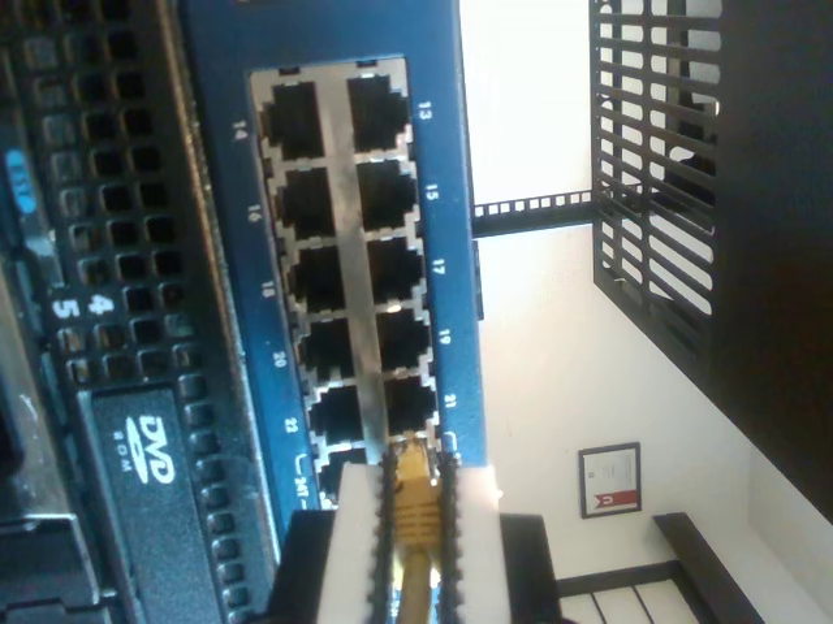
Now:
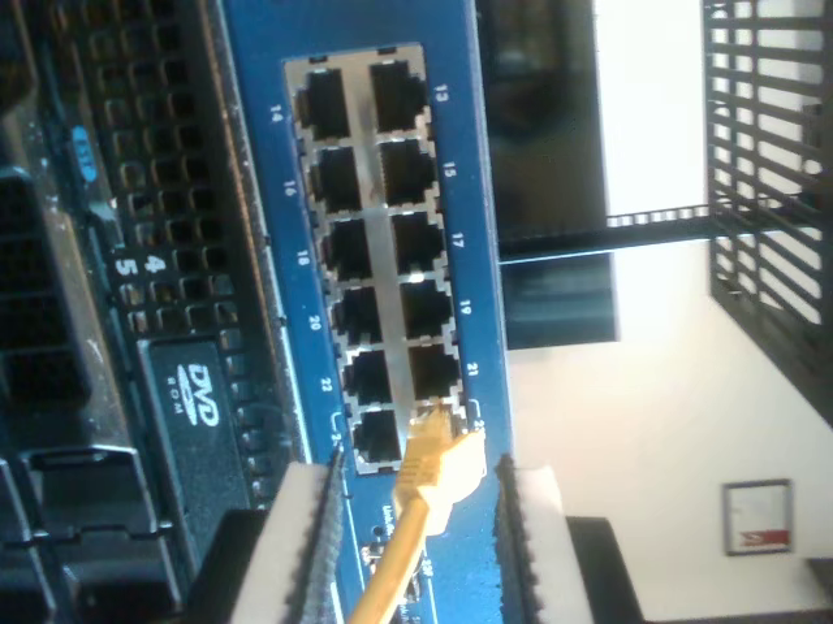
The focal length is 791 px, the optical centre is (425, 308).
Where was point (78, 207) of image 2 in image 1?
[5, 239]
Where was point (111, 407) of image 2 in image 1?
[47, 470]
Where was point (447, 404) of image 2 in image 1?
[421, 438]
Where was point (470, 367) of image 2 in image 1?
[448, 398]
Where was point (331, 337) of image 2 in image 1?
[298, 374]
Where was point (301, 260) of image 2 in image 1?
[265, 292]
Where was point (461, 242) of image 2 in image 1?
[442, 268]
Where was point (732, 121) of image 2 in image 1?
[616, 114]
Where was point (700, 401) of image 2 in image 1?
[558, 373]
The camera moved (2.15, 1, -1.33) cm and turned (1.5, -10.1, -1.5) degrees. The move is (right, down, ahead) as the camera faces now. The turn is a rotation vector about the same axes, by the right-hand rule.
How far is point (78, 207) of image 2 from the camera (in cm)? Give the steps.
In image 1: (5, 239)
Lens distortion: small
Corrected for the turn = (5, 239) rotated by (-1.5, 10.1, 1.5) degrees = (172, 256)
Disparity in x = 172 - 78 = 94 px
Pixels from centre = 172 - 425 = -253 px
Depth = (focal length × move right - pixels from centre × move ahead) / disparity = (791 × 2.15 - (-253) × (-1.33)) / 94 = (1700.65 - 336.49) / 94 = 1364.16 / 94 = 14.5 cm
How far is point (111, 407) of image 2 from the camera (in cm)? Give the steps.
In image 1: (47, 470)
Lens distortion: small
Corrected for the turn = (47, 470) rotated by (-1.5, 10.1, 1.5) degrees = (201, 473)
Disparity in x = 201 - 111 = 90 px
Pixels from centre = 201 - 425 = -224 px
Depth = (focal length × move right - pixels from centre × move ahead) / disparity = (791 × 2.15 - (-224) × (-1.33)) / 90 = (1700.65 - 297.92) / 90 = 1402.73 / 90 = 15.6 cm
